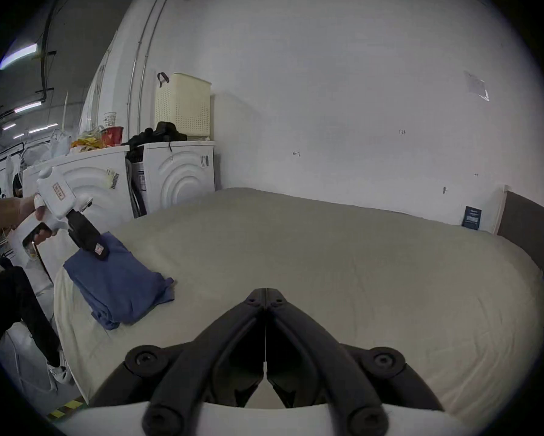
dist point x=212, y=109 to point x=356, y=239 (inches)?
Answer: ~55.7 inches.
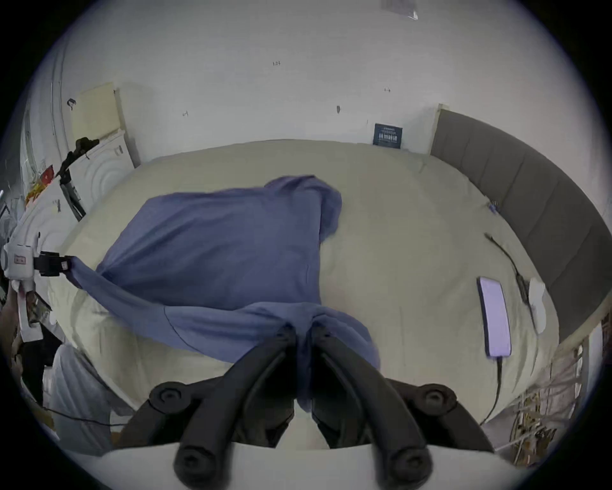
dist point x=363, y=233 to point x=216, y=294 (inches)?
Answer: ~11.2 inches.
